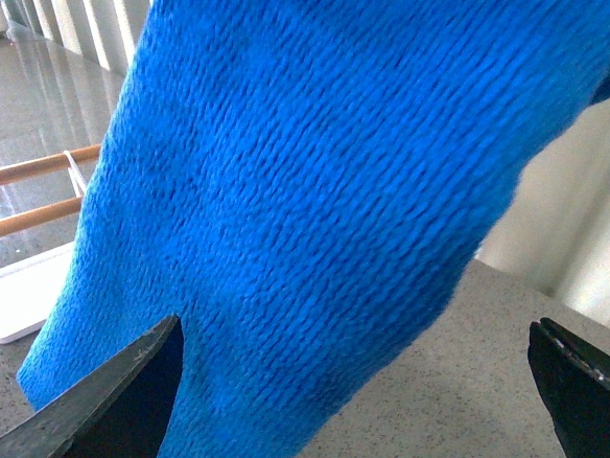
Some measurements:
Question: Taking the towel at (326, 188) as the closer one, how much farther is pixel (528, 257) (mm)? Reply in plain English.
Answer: I'd say 443 mm.

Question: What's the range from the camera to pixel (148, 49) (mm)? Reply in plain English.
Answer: Roughly 104 mm.

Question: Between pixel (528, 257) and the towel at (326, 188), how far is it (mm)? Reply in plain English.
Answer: They're about 528 mm apart.

